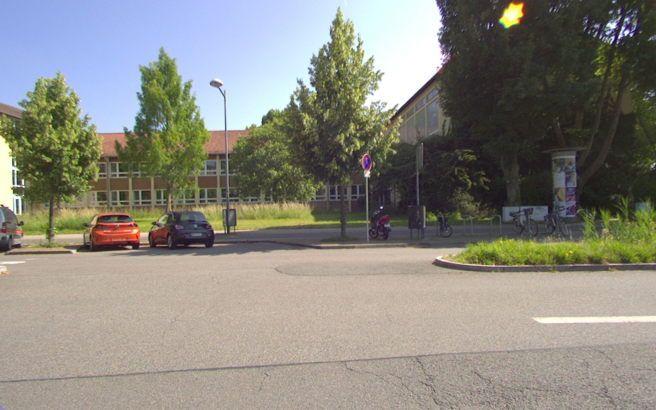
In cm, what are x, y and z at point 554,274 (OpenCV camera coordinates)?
(415, 124, 758)

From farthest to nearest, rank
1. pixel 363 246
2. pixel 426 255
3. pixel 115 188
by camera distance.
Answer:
pixel 115 188 > pixel 363 246 > pixel 426 255

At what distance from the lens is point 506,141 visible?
23.5 m

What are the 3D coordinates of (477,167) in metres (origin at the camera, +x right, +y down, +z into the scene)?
(11.28, -2.76, 30.90)

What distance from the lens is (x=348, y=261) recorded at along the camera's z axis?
10.1m

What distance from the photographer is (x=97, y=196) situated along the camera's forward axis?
185 feet

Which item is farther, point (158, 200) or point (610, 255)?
point (158, 200)

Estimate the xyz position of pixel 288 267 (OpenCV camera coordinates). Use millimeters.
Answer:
(-877, 1341, 8764)

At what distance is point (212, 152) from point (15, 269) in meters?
44.0

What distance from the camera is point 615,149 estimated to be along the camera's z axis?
3205 cm

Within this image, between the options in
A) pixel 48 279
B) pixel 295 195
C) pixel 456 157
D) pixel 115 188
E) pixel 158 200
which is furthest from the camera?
pixel 158 200

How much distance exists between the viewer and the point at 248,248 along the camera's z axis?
15402 millimetres

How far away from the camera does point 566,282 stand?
22.3 ft

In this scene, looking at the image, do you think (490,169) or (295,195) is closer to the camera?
(490,169)

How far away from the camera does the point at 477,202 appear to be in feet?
96.0

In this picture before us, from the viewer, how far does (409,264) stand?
897 cm

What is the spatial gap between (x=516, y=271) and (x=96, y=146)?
53.6 ft

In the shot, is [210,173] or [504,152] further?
[210,173]

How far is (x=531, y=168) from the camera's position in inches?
1243

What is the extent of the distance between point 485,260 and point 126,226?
41.8 feet

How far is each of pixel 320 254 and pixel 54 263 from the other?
7.54m

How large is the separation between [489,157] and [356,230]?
14.1m

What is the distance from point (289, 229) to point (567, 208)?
1635 centimetres
